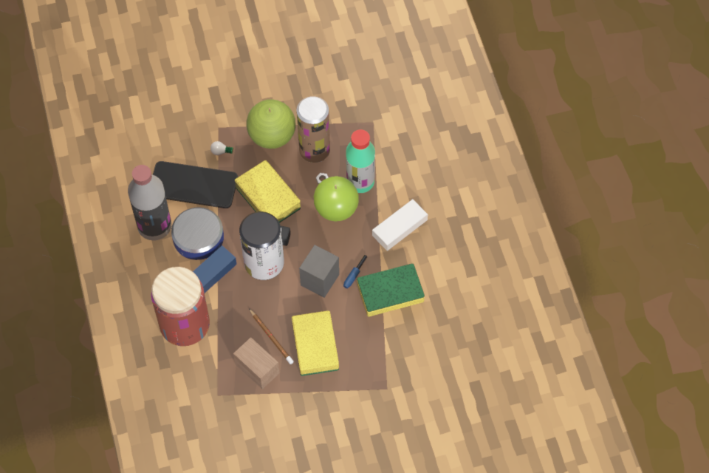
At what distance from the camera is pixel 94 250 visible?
2552mm

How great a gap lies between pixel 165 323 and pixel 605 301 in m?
1.344

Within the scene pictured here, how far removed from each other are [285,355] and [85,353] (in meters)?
1.046

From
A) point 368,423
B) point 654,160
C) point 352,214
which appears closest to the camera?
point 368,423

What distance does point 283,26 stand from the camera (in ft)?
9.057

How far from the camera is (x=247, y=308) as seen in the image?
8.204ft

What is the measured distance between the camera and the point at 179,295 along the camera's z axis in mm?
2362

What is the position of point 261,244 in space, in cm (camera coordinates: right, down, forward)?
(-14.7, 1.2, 241.8)

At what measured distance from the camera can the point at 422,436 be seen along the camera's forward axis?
2398 mm

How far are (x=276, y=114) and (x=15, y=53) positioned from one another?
138.0 cm

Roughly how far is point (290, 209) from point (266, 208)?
40mm

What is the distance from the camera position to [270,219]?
7.999 feet

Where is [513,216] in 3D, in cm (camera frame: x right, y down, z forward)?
(26.7, -3.4, 257.9)

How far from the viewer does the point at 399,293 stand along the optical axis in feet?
8.156

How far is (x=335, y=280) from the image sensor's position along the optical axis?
8.277ft

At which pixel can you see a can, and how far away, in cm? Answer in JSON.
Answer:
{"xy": [261, 245], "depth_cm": 241.8}

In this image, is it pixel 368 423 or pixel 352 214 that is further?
pixel 352 214

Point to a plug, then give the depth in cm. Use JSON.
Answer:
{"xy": [354, 273], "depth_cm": 251.5}
